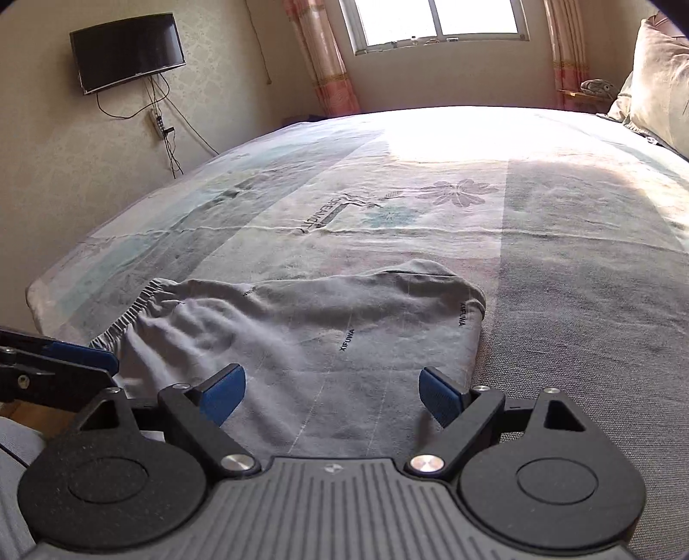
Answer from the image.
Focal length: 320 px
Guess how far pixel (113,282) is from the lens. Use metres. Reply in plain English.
From the lens, pixel (113,282) is about 0.452 m away.
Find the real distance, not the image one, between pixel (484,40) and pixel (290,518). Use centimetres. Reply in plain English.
The 3D distance between pixel (484,40) and pixel (290,518) comes to 264.6 cm.
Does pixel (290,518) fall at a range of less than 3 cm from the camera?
Nope
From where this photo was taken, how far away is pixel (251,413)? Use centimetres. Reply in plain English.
From the viewpoint of this photo, pixel (251,413) is 17.8 cm away.
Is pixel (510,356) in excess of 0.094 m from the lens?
Yep
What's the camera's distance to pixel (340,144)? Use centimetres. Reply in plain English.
Relative to the camera, pixel (340,144) sits at a depth of 80.1 cm.
